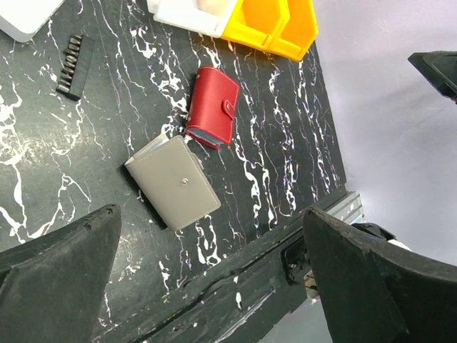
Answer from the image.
side shift to align with the card holder @ (163, 166):
5.9 centimetres left.
the red wallet @ (209, 128) distance from fingertips:
29.7 centimetres.
